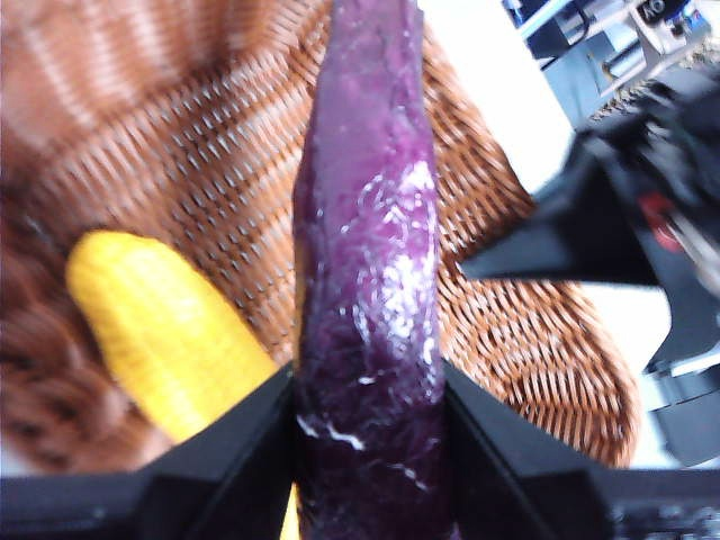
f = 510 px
Work out how far the spot at (172, 307) is from the camera's viewpoint. Roughly is fine.
Around 193 mm.
Camera distance of the dark purple eggplant located at (370, 259)? Roughly is fine.
That's 87 mm.
From the camera, how far is the corn located at (159, 326)? Roughly is fine.
It's roughly 189 mm from the lens.
How much is the distance from the corn located at (159, 326) to the dark purple eggplant located at (370, 259)? Roughly is fine.
I'd say 130 mm.
What's the distance from my viewpoint to the spot at (109, 469)? Roughly is fine.
The depth is 174 mm.
Is the spot at (366, 510) less than 60 mm out from the lens?
No.
Compared with the spot at (241, 416), is the spot at (461, 78) closer to the camera?
No.
